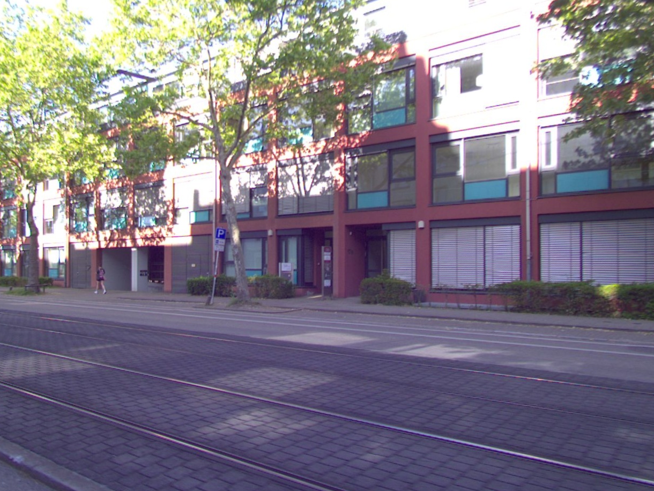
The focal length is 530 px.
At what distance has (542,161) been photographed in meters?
19.4

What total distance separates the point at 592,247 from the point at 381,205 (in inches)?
297

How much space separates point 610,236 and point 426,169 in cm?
647

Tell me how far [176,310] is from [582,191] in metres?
14.0

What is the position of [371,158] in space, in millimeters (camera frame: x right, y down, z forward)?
(1996, -3950, 25600)

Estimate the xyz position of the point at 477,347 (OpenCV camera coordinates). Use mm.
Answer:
(2722, 1833, 10378)

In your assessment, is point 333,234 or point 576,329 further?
point 333,234

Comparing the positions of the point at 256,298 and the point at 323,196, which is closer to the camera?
the point at 256,298

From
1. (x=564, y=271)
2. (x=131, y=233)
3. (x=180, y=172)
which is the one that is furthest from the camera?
(x=131, y=233)

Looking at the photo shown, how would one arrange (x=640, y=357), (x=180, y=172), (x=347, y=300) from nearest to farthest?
(x=640, y=357) < (x=347, y=300) < (x=180, y=172)

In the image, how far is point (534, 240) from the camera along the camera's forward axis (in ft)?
63.2

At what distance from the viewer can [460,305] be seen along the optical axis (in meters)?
19.0

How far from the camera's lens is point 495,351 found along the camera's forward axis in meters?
9.68

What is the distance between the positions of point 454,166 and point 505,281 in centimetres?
742

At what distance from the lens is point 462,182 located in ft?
68.1

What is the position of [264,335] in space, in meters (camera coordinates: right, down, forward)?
(-1.33, 1.85, 11.27)

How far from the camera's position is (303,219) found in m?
24.4

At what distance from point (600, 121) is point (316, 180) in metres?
12.1

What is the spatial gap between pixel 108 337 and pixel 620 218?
1573 cm

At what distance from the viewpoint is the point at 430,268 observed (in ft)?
69.9

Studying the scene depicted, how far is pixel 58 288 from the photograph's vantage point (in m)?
34.8

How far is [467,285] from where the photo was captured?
67.6 feet

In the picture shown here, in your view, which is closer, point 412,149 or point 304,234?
point 412,149
